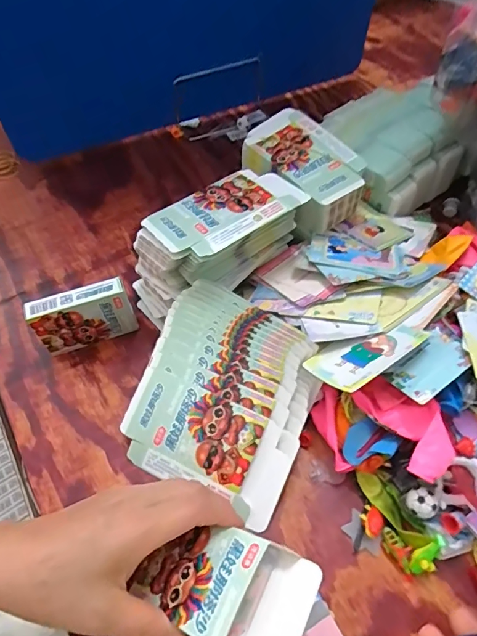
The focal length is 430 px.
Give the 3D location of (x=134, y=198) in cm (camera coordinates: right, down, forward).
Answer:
(-14.7, -16.7, 59.8)

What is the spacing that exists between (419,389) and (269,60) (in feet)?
1.940

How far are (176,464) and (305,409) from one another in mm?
119

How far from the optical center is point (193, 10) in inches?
20.58

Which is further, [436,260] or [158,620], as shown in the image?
[436,260]

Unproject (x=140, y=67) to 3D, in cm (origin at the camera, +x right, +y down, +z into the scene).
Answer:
(-12.8, -32.8, 55.7)

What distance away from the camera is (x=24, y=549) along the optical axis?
257mm

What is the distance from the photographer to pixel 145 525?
0.264 m

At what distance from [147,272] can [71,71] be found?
8.82 inches

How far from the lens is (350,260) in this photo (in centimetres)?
42.3

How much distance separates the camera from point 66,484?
1.201 ft

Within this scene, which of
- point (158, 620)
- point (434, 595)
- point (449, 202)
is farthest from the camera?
point (449, 202)

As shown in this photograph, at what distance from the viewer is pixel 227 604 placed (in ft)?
0.826

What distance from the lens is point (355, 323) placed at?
0.370m

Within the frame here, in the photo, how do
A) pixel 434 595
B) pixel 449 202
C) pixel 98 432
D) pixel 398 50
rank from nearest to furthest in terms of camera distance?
pixel 434 595 → pixel 98 432 → pixel 449 202 → pixel 398 50

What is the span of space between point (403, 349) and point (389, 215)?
0.215m

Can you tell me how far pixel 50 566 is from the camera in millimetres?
247

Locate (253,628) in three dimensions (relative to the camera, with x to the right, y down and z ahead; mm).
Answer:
(9, 186, 255)

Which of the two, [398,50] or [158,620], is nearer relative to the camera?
[158,620]

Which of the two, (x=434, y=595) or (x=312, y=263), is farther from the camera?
(x=312, y=263)

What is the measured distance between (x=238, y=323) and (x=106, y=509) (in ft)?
0.595

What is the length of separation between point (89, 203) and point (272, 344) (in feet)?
1.291

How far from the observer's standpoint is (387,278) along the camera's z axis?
400mm
